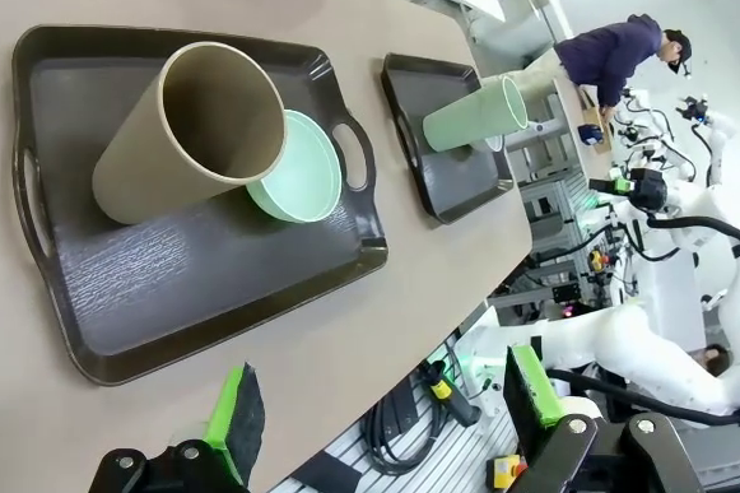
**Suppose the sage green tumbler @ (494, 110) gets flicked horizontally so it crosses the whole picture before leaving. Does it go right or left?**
Left.

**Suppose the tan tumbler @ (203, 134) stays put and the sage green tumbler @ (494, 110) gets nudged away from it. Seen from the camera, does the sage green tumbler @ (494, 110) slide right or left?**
Right.

